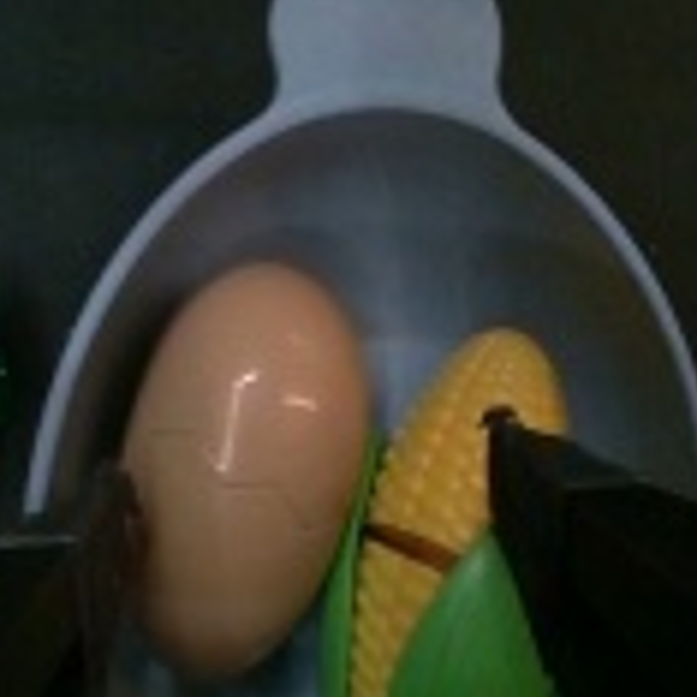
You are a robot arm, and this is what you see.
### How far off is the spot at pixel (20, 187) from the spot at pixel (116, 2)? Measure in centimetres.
It comes to 4.0 centimetres.

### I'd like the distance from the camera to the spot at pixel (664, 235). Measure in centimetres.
25.3 centimetres or so.

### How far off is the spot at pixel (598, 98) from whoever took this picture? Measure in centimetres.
It's about 24.9 centimetres away.

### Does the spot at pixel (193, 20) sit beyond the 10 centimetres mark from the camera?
yes

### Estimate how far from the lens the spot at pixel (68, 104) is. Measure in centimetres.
Maybe 21.9 centimetres.

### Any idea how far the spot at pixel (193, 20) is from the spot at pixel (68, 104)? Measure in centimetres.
3.4 centimetres

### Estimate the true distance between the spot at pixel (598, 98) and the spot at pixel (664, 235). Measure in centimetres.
It comes to 3.3 centimetres.

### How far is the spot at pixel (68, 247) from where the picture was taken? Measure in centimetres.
21.9 centimetres, roughly.

